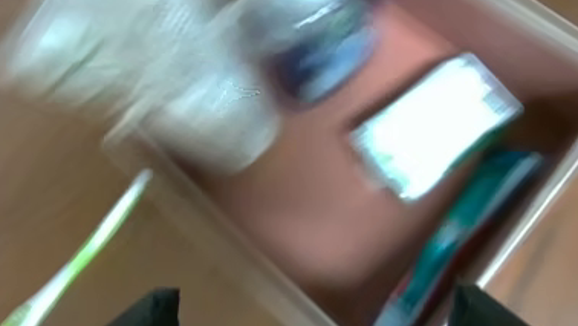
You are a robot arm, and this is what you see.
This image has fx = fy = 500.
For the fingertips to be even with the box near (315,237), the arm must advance 7.4 in.
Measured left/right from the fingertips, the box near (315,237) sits 0.3 in right.
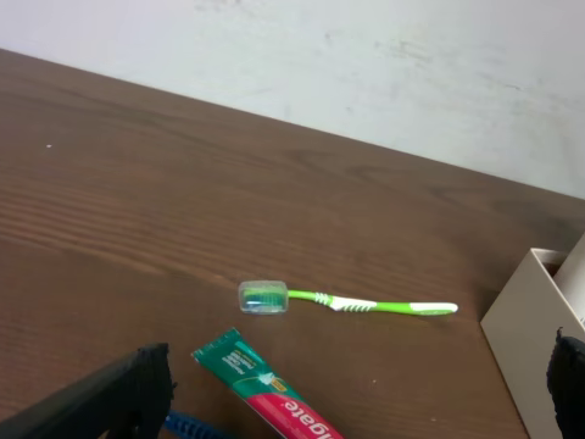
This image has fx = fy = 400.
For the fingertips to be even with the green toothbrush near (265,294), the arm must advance 7.1 in.
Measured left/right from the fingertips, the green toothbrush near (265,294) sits 2.7 in left.
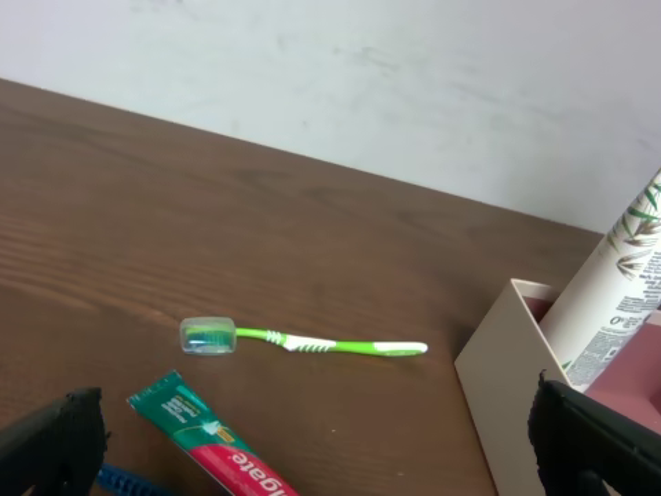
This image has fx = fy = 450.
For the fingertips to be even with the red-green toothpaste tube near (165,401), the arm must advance 4.8 in.
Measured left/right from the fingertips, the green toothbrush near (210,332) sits 2.7 in left.
